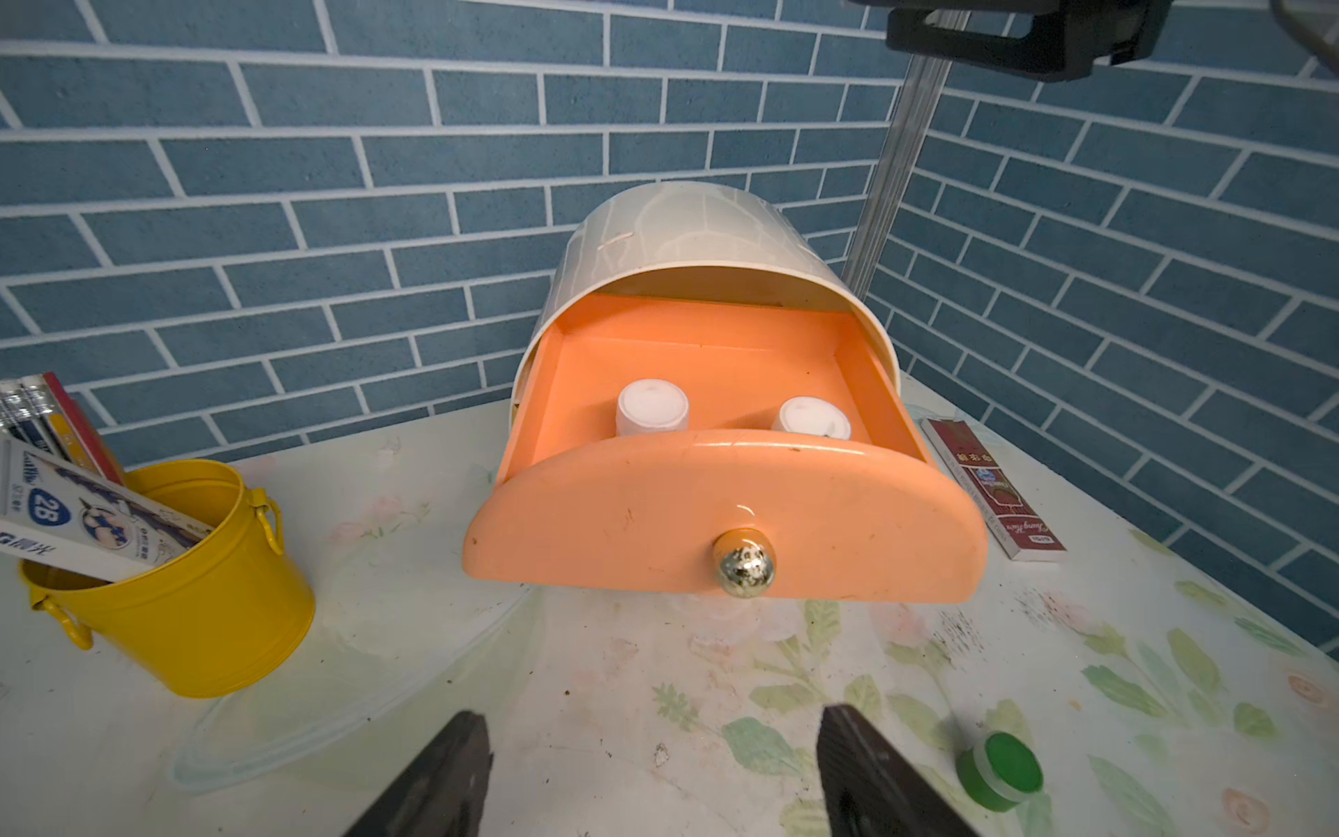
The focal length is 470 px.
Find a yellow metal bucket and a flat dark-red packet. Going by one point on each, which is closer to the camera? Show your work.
Yellow metal bucket: at (217, 616), depth ~ 27.9 cm
Flat dark-red packet: at (993, 492), depth ~ 49.9 cm
Compare the depths: 27.9 < 49.9
Closer to the camera: yellow metal bucket
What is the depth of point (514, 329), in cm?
53.8
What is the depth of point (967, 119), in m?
0.59
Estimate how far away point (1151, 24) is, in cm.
16.5
